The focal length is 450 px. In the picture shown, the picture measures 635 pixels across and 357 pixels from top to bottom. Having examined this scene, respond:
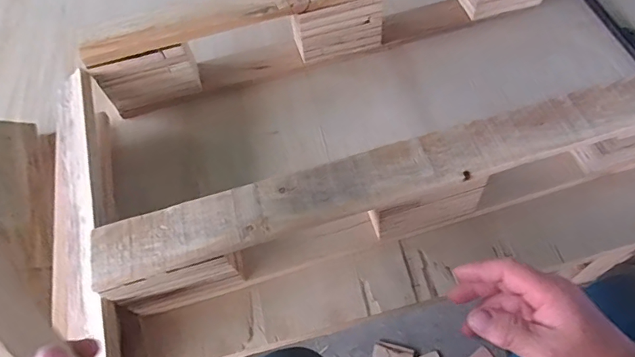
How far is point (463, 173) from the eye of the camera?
43.9 cm

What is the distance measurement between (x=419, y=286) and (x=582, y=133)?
0.776ft

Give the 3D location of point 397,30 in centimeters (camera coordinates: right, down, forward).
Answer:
(12.4, -22.9, 68.6)

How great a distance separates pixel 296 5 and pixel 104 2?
420mm

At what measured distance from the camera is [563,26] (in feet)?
2.21

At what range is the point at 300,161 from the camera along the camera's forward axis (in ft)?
1.94

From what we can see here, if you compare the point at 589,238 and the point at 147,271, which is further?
the point at 589,238

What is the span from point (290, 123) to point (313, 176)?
0.19 m

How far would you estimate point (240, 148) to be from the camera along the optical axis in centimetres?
61.1

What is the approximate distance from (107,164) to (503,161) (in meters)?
0.46

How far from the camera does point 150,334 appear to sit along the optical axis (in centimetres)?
49.9

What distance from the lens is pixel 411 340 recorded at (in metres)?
1.07

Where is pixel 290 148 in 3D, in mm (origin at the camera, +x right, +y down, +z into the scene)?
(-35, -42, 604)

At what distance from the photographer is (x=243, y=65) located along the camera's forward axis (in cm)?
67.9

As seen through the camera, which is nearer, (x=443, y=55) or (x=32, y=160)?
(x=32, y=160)

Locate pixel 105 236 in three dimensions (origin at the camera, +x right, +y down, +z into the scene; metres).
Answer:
(-0.196, 0.054, 0.434)

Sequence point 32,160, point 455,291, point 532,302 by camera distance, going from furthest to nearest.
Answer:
point 32,160 > point 455,291 > point 532,302

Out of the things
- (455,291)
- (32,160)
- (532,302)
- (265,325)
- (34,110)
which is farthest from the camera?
(34,110)

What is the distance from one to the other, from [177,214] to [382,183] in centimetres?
20.0

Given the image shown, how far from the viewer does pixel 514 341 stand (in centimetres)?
34.4

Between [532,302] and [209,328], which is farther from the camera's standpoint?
[209,328]

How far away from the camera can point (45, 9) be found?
0.78 m

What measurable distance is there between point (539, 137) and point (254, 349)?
1.223ft
